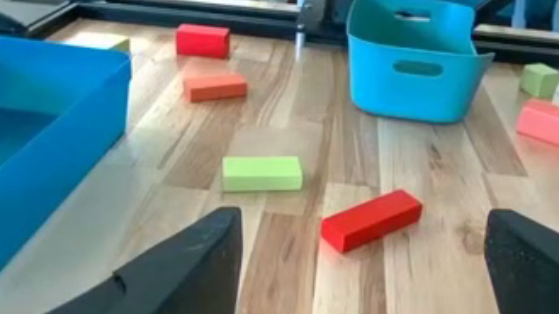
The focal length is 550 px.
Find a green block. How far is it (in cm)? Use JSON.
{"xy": [250, 172], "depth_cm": 42.6}
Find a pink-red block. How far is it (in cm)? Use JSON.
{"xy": [379, 218], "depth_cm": 38.5}
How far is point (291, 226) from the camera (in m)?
0.391
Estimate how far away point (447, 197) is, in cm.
44.3
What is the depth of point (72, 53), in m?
0.478
